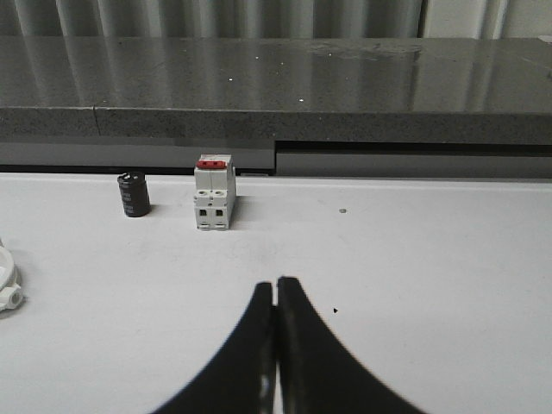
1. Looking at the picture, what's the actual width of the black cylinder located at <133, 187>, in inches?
Approximately 1.1in.
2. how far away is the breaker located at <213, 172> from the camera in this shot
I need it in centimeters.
Around 45.2cm.
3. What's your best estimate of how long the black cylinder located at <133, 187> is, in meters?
around 0.051m
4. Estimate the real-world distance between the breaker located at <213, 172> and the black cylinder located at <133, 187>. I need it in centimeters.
roughly 9.7cm
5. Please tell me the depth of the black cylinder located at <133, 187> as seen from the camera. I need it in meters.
The camera is 0.476m from the black cylinder located at <133, 187>.
